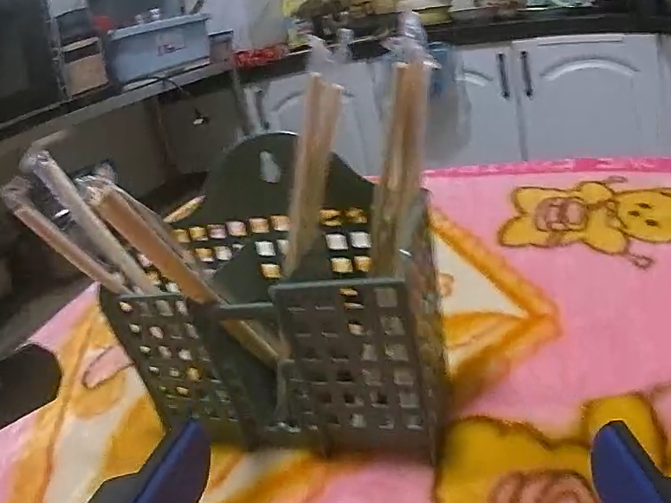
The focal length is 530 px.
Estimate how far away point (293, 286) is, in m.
0.229
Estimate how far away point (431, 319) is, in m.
0.264
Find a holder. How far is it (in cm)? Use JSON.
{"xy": [364, 376], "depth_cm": 24.9}
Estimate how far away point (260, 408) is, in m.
0.279
